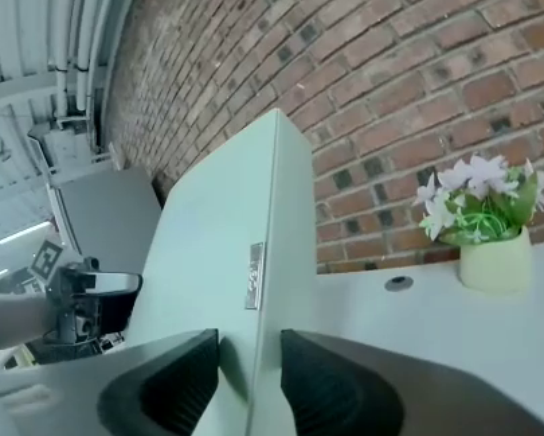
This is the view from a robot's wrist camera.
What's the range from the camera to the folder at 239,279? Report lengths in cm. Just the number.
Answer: 11.9
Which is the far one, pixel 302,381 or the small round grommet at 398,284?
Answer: small round grommet at 398,284
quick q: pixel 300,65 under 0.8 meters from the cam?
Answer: Yes
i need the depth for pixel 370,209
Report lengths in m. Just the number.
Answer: 0.466
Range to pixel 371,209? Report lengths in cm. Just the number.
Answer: 46.5
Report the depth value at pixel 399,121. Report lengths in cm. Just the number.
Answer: 37.1
